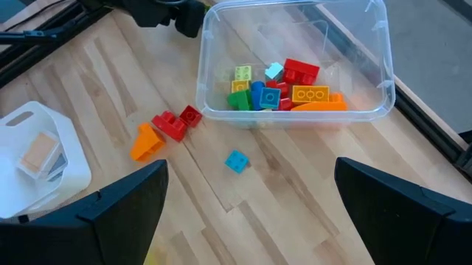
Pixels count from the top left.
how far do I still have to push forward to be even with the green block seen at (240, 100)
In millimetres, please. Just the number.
337
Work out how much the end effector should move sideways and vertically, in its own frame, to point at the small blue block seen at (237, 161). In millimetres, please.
left 7 / down 146
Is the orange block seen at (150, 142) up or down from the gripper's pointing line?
down
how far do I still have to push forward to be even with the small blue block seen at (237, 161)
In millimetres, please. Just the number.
292
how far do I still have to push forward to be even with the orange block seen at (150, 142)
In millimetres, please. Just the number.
328
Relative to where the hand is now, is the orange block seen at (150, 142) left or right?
left
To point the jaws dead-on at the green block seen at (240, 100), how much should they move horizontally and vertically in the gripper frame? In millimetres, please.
left 1 / down 44
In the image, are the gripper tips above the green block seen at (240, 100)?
no
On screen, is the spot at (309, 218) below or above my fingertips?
below
